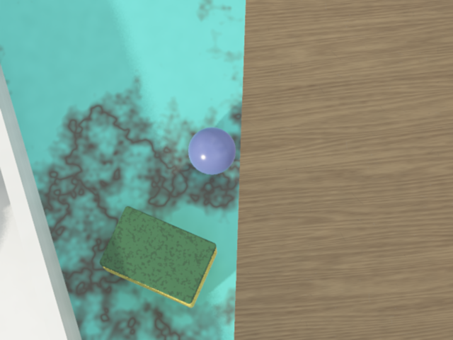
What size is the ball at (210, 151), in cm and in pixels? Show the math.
Physical span ≈ 4.2 cm
Opposite edges: (195, 167), (228, 134)
Span in pixels = √((228 - 195)² + (167 - 134)²) = 47 px
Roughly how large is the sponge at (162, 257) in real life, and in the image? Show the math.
Physical span ≈ 8.9 cm
Opposite edges: (111, 235), (206, 277)
Span in pixels = √((206 - 111)² + (277 - 235)²) = 104 px
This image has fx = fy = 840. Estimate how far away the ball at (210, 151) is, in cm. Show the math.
Distance from the camera = focal length × physical span / span in pixels = 840 × 4.2 / 47 = 75.1 cm
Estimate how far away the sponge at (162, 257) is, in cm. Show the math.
Distance from the camera = focal length × physical span / span in pixels = 840 × 8.9 / 104 = 71.9 cm
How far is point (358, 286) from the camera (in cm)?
156.3
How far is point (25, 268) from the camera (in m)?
0.75
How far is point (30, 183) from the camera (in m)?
0.75
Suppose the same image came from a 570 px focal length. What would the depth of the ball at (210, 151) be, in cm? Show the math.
Distance from the camera = focal length × physical span / span in pixels = 570 × 4.2 / 47 = 50.9 cm
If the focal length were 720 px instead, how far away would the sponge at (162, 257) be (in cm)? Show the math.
Distance from the camera = focal length × physical span / span in pixels = 720 × 8.9 / 104 = 61.6 cm
